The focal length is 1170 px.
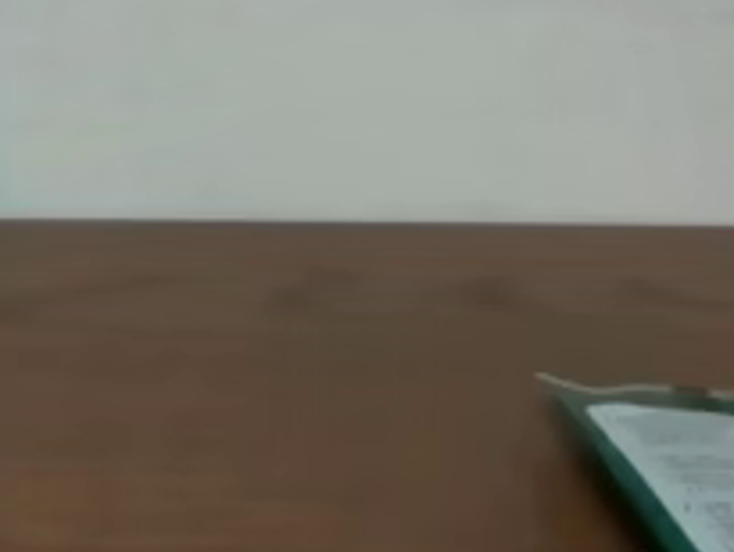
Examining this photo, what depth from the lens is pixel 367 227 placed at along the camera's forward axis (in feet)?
2.030

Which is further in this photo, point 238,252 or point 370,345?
point 238,252

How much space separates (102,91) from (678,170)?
0.962ft

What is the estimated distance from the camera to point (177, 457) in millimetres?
422

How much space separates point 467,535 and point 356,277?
199 mm

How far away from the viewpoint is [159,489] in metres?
0.403

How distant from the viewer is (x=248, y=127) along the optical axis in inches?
23.33

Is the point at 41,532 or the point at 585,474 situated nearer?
the point at 41,532

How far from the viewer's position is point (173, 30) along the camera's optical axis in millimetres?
569

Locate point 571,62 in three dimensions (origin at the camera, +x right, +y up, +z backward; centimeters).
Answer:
(9.6, 10.2, -58.7)

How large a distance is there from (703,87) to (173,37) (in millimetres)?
259

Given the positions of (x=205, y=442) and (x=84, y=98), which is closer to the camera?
(x=205, y=442)

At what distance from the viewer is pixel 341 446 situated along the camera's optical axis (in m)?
0.433

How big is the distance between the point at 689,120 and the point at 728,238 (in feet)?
0.216

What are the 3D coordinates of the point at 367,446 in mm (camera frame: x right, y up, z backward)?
(-1, -64, -434)

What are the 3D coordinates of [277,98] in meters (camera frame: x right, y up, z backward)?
(-0.046, 0.087, -0.587)

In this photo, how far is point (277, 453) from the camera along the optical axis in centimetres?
42.8

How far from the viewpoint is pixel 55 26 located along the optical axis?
0.565 m

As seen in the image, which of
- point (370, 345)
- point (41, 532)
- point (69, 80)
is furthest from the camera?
point (69, 80)

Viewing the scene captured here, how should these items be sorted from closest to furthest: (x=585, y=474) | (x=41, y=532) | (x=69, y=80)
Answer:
(x=41, y=532) < (x=585, y=474) < (x=69, y=80)

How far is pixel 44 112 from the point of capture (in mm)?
584

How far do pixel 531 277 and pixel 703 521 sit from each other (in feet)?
0.808

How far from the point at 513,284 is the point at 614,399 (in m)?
0.146
